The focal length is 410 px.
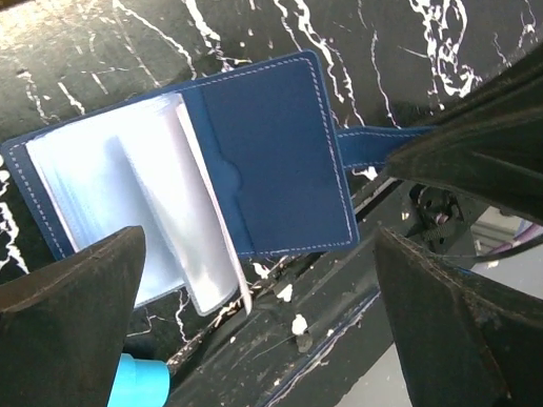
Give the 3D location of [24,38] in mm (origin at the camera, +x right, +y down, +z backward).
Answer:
(-107, -72, -173)

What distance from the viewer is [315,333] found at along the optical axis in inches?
12.02

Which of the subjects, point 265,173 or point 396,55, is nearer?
point 265,173

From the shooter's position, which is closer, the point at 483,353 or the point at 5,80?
the point at 483,353

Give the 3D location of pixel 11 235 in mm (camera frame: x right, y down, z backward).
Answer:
(-120, 15, -187)

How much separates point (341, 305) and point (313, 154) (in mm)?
154

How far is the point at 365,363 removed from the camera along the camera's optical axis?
33.9 centimetres

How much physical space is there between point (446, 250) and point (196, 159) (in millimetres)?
258

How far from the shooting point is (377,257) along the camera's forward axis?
149 mm

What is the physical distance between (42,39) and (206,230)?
11.2 cm

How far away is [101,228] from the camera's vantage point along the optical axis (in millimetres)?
193

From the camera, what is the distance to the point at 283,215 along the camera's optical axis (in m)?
0.22

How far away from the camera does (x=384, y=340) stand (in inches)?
13.57

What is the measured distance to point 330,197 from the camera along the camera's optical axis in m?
0.21

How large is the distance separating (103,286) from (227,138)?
0.367 ft

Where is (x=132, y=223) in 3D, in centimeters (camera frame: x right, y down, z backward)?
(-6.7, 0.9, -19.6)

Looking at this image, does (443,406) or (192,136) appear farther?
(192,136)

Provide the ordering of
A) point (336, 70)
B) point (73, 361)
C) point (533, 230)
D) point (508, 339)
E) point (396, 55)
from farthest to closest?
point (533, 230)
point (396, 55)
point (336, 70)
point (73, 361)
point (508, 339)

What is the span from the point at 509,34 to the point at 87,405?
39.6 centimetres

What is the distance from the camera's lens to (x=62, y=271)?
0.10 meters

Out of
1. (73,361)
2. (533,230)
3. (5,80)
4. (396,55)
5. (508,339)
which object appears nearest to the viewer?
(508,339)

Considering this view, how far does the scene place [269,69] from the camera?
0.617 ft

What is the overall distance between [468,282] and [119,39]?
0.18 metres
